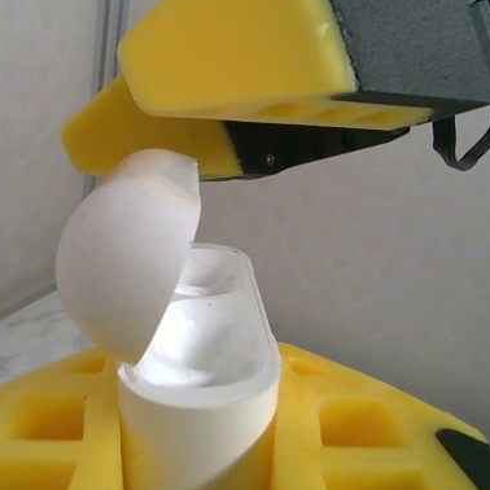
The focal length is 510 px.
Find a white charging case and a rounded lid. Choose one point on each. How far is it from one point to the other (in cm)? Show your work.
White charging case: at (198, 418), depth ≈ 5.7 cm
Rounded lid: at (128, 262), depth ≈ 6.2 cm
Offset in the image plane ≈ 1.9 cm
Depth offset = 6.2 − 5.7 = 0.5 cm
Total distance = √(offset in the image plane² + depth offset²) = √(1.9² + 0.5²) = 2.0 cm
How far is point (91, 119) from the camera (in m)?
0.16
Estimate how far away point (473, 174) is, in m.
0.60
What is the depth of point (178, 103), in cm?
9.0
